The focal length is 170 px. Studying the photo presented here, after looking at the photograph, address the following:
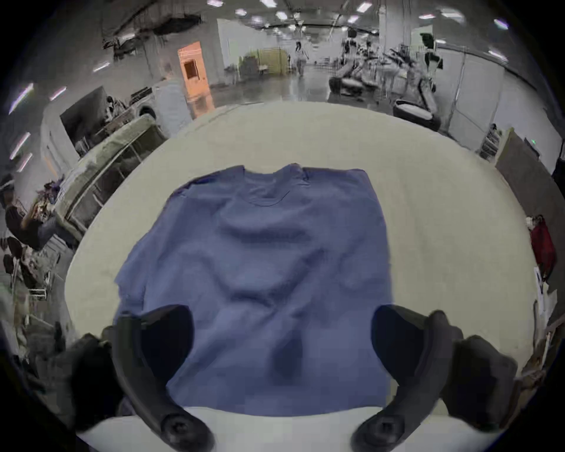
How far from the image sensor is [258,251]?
0.215 meters

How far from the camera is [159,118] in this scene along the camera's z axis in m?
1.462

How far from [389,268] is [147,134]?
1960 millimetres

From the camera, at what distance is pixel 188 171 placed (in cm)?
36.7

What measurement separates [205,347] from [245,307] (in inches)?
2.61

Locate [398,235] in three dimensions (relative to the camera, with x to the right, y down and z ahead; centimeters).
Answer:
(17.9, 1.4, 22.0)

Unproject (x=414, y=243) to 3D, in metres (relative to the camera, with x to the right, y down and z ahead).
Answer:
(0.207, 0.026, 0.209)

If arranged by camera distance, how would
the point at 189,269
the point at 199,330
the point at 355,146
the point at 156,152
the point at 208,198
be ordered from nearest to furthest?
the point at 199,330
the point at 189,269
the point at 208,198
the point at 355,146
the point at 156,152

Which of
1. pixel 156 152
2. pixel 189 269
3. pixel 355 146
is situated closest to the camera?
pixel 189 269

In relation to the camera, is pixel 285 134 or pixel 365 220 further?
pixel 285 134

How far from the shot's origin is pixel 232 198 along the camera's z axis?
270mm

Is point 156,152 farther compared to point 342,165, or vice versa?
point 156,152

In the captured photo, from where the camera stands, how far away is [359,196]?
0.848ft

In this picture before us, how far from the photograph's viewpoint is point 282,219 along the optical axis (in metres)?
0.233

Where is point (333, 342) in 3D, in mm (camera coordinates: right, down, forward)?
(45, 104, 122)

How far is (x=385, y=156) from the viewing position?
35.2cm

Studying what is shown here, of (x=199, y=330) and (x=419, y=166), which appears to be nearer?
(x=199, y=330)

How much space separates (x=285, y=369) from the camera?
117mm

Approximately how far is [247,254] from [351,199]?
18.1 cm

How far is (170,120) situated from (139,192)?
6.984 ft

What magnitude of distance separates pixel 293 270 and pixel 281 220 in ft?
0.239

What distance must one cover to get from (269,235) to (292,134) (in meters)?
0.347

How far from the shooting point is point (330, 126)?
1.517 feet
